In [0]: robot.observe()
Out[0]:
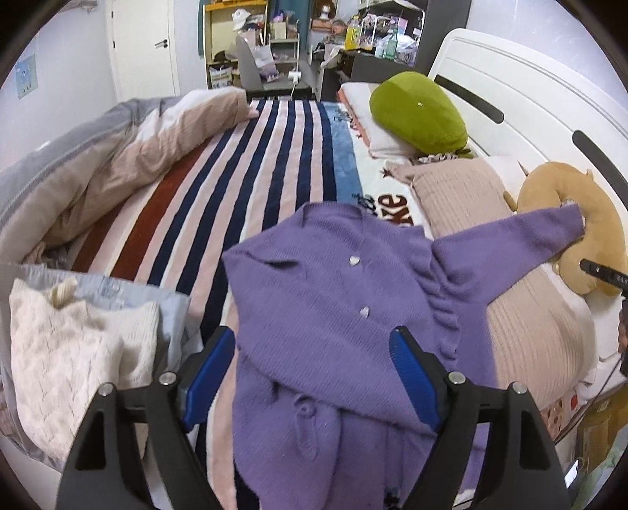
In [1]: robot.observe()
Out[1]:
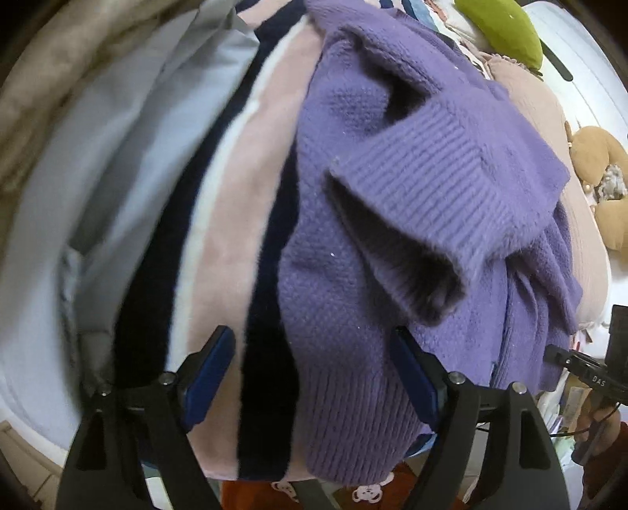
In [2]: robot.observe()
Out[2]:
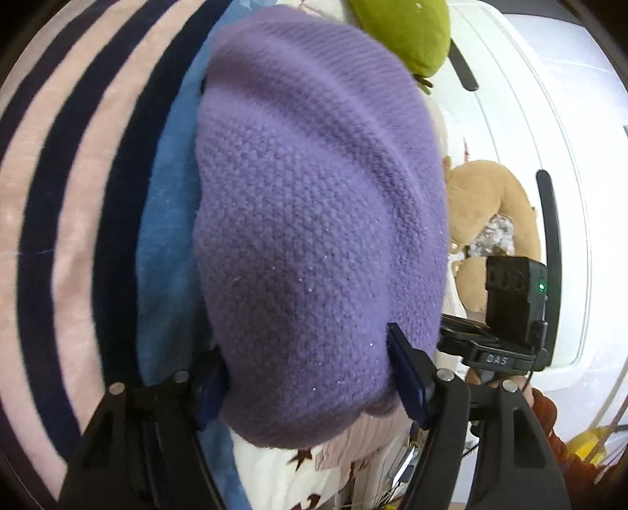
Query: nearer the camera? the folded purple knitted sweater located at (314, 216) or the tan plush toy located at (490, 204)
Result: The folded purple knitted sweater.
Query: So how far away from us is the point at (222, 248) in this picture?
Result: 9.2 cm.
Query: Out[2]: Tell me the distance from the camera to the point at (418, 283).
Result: 12.6 cm.
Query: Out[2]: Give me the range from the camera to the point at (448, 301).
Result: 40.2 cm.
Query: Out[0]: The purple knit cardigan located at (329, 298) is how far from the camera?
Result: 34.9 cm.
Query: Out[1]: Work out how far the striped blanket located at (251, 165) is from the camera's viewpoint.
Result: 12.6 cm.
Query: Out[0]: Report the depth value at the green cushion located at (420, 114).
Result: 55.3 cm.
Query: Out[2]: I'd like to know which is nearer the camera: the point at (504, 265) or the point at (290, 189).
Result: The point at (290, 189).
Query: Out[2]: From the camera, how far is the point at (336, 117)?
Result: 9.9 cm.
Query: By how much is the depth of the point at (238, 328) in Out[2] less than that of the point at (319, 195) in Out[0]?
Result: 46.1 cm.
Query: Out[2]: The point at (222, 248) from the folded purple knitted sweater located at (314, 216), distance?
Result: 3.9 cm.
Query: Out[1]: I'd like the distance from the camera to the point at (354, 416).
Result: 10.1 cm.
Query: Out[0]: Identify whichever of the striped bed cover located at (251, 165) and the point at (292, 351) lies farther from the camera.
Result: The striped bed cover located at (251, 165).
